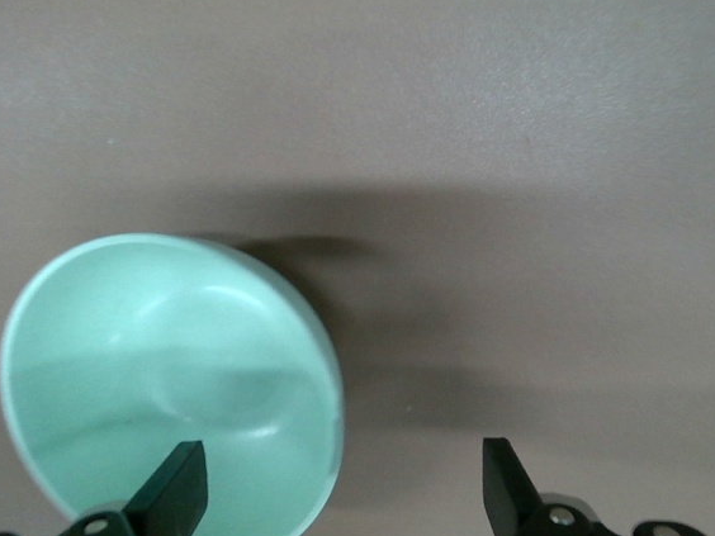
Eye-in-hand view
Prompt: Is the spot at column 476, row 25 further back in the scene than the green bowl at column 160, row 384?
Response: No.

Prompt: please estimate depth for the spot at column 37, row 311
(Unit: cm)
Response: Approximately 18.9 centimetres.

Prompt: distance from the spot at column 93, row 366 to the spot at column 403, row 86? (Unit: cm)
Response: Approximately 18.0 centimetres.

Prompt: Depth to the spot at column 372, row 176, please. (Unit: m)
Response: Approximately 0.199 metres.

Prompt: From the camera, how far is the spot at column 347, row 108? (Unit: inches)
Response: Approximately 7.6 inches.

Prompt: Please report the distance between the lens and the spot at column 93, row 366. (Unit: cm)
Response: Approximately 22.1 centimetres.

